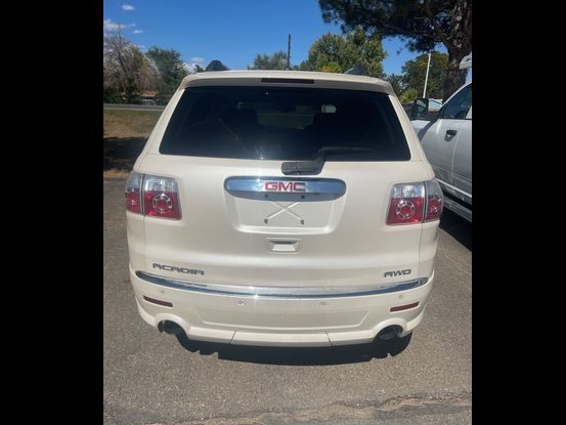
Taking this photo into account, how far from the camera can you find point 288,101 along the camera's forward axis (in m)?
2.31

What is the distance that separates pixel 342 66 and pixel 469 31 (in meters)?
38.3

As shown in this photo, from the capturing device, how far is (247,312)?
1.94 m

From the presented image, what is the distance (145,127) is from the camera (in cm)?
1892

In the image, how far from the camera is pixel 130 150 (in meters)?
12.3

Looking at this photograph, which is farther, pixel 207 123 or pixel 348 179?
pixel 207 123

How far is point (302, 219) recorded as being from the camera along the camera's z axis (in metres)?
1.86

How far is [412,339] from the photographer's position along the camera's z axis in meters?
2.74

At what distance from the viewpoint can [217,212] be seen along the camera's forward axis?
185 centimetres

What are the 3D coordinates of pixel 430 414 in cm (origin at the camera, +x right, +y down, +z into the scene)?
(84, 114, 209)

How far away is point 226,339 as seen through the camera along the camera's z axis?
205cm

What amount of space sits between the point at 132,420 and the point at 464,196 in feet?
13.1

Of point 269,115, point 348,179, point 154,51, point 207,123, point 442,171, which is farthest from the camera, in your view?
point 154,51

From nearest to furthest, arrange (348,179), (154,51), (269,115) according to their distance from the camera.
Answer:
1. (348,179)
2. (269,115)
3. (154,51)

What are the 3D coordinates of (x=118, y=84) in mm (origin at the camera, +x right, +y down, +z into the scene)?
(-16347, -12700, 36233)

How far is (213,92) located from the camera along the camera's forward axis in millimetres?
2192

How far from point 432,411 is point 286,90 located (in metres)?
2.05

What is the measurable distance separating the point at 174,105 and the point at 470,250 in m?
3.88

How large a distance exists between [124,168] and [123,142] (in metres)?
5.48

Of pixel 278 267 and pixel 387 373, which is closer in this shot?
pixel 278 267

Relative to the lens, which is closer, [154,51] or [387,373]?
[387,373]

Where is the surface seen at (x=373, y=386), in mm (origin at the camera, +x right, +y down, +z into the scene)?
(559, 1079, 2281)

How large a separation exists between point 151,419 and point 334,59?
53496 millimetres
